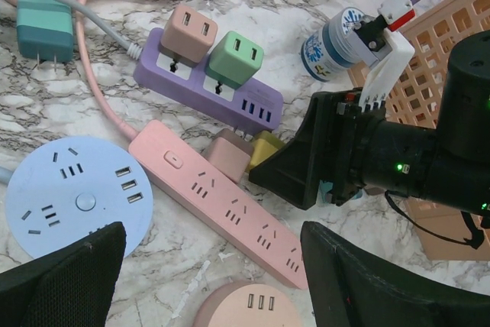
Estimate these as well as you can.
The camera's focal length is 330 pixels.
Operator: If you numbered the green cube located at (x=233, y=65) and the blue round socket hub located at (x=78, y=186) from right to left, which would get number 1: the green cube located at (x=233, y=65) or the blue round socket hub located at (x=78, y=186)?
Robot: The green cube
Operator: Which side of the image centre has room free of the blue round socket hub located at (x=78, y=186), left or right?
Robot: Right
